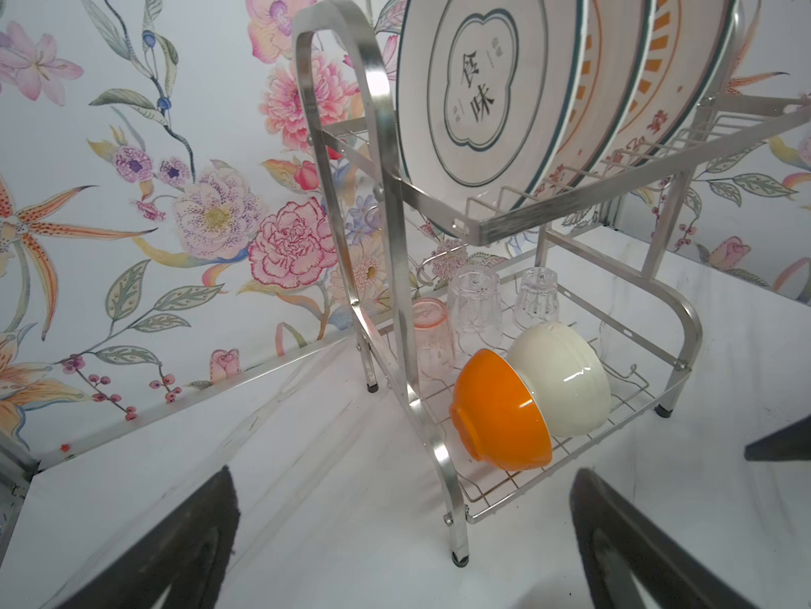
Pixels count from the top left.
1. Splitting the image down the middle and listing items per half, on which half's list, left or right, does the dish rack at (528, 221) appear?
right
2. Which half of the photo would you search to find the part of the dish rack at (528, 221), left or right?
right
